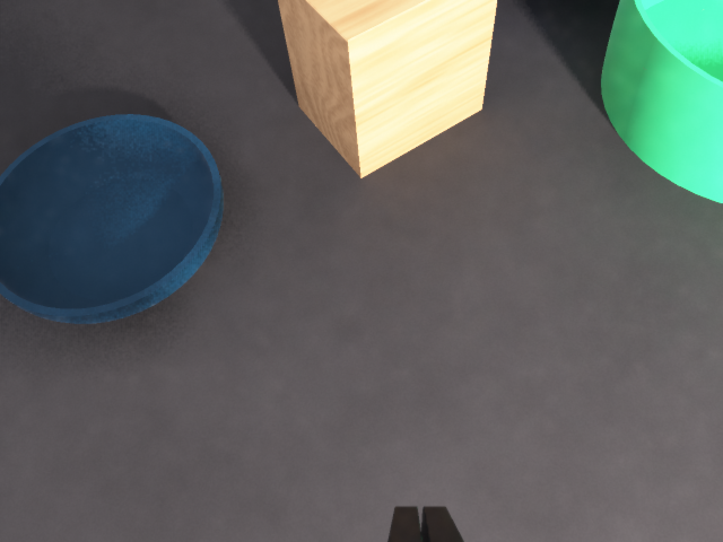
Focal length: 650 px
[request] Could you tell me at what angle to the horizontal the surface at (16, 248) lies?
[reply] 48°
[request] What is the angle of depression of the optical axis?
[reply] 60°
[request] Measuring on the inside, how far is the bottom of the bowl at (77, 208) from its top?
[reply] 22 mm
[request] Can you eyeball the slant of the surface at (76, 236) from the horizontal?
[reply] 0°
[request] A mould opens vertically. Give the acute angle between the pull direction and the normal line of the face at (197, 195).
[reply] 36°
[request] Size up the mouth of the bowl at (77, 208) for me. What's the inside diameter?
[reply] 91 mm
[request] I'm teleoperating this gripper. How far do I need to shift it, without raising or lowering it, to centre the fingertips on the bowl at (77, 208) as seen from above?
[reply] 179 mm
